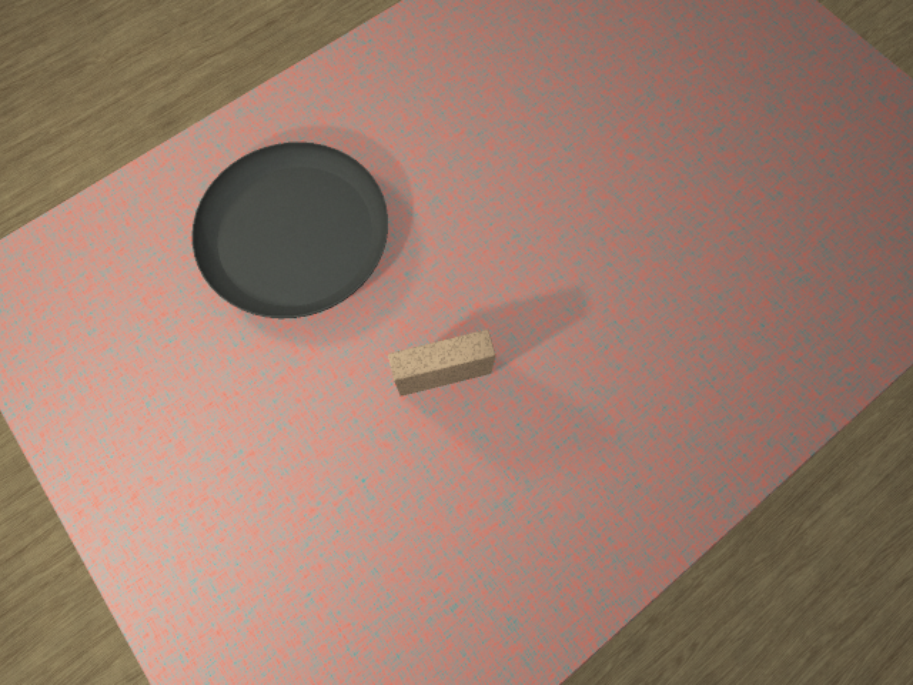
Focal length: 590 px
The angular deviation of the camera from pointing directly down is 17 deg.
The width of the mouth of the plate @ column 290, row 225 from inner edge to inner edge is 23 cm.
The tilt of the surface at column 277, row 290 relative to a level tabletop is 0 deg.
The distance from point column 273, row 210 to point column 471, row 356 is 33 cm.
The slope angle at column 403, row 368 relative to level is 1 deg.
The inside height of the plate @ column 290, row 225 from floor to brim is 2 cm.
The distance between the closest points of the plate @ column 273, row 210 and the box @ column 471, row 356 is 10 cm.
